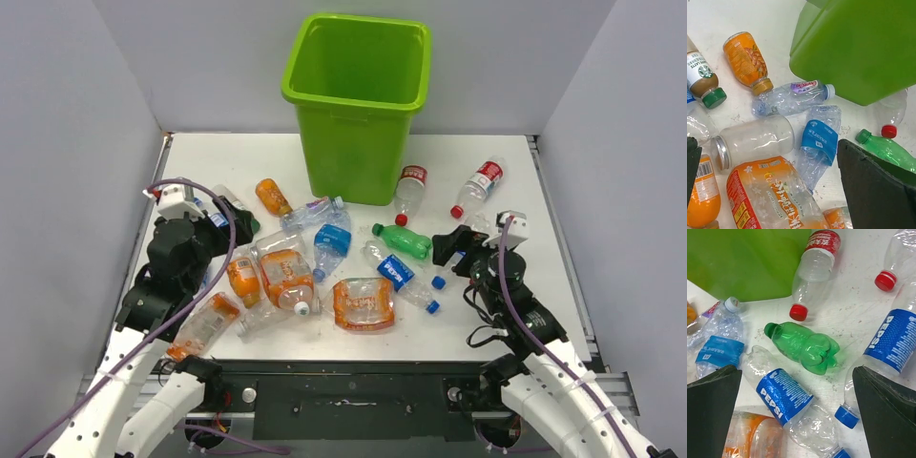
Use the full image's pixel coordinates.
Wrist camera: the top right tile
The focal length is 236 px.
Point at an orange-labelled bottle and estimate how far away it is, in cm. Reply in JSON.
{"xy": [774, 201], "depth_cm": 31.1}
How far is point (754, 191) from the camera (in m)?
0.308
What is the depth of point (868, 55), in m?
0.411
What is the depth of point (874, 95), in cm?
51.9
